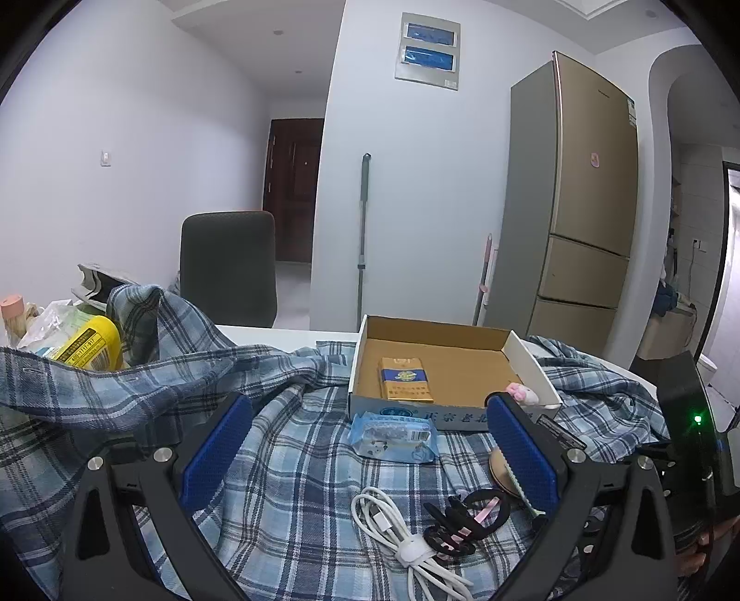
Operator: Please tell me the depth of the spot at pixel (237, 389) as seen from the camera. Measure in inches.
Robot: 10.0 in.
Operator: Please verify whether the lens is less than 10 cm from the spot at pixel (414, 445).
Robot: No.
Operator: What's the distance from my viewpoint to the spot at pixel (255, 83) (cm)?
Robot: 248.1 cm.
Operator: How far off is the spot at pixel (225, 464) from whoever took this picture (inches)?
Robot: 3.0 in.
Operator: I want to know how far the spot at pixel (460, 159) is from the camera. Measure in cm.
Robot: 124.6 cm.
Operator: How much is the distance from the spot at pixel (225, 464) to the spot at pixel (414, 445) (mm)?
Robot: 197 mm.
